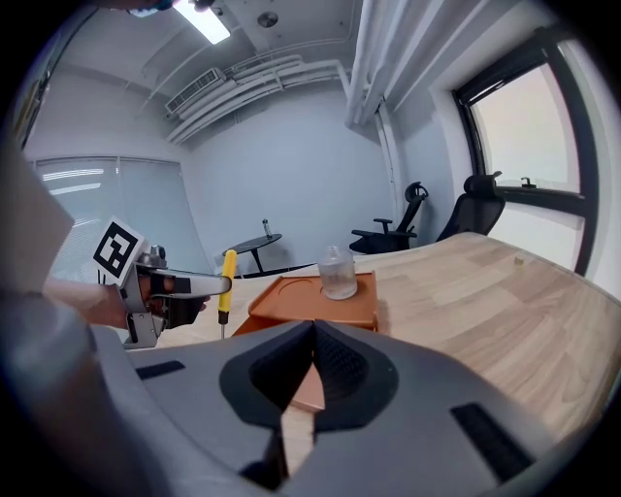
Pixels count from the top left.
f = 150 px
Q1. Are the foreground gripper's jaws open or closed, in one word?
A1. Closed

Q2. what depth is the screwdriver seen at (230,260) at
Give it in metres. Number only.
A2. 0.20

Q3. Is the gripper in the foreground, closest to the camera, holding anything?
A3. No, the foreground gripper isn't holding anything.

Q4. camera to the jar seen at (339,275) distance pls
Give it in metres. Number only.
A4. 0.24

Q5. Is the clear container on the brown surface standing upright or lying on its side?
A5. It is standing upright.

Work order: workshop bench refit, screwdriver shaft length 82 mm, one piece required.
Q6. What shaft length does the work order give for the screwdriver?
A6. The work order gives a shaft length of 82 mm.

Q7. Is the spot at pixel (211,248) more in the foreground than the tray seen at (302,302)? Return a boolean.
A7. False

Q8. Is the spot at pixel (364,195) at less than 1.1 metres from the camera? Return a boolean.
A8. False

